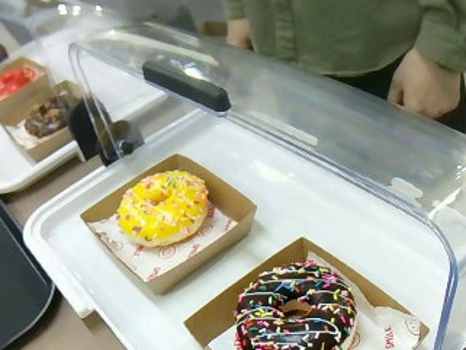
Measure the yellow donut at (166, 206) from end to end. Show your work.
True size ≈ 8.8 cm
Edge pixels: (119, 208), (206, 208)
Size in pixels = 206 − 119 = 87 px
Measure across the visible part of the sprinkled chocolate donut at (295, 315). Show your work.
True size ≈ 8.9 cm
Edge pixels: (235, 314), (354, 314)
Size in pixels = 354 − 235 = 119 px
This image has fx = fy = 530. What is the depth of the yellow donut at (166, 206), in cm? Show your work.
Depth = focal length × true size / size in pixels = 530 × 8.8 / 87 = 53.6 cm
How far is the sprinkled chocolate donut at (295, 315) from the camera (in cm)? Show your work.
Depth = focal length × true size / size in pixels = 530 × 8.9 / 119 = 39.6 cm
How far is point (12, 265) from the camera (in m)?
0.562
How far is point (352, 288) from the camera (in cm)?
41.1
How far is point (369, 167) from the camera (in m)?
0.265
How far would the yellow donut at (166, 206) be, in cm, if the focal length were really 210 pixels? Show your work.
Depth = focal length × true size / size in pixels = 210 × 8.8 / 87 = 21.2 cm
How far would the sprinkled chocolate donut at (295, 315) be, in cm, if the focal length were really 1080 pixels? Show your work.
Depth = focal length × true size / size in pixels = 1080 × 8.9 / 119 = 80.8 cm
